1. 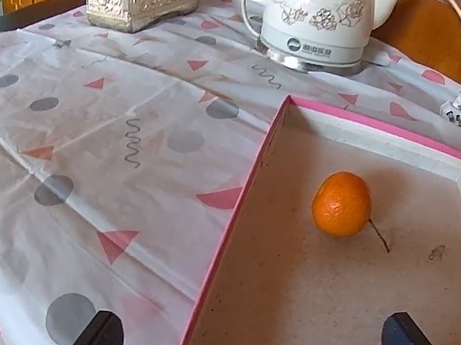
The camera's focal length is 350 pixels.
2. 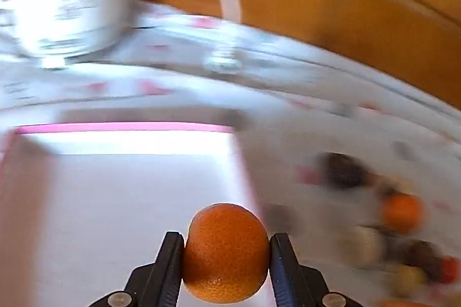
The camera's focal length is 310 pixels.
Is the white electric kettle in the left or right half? left
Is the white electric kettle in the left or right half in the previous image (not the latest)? right
